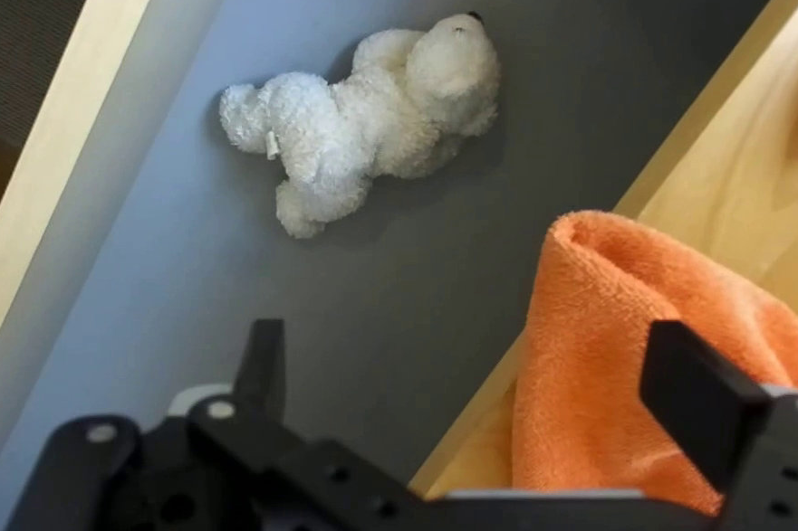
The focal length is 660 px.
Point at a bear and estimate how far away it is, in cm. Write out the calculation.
Location: (375, 120)
Edge pixels: (275, 159), (495, 50)
Apparent size = √((495 - 275)² + (159 - 50)²) = 246 px
Physical size ≈ 15.8 cm
Depth = focal length · physical size / apparent size = 660 · 15.8 / 246 = 42.4 cm
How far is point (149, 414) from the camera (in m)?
0.590
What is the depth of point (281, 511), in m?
0.093
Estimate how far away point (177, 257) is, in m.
0.541
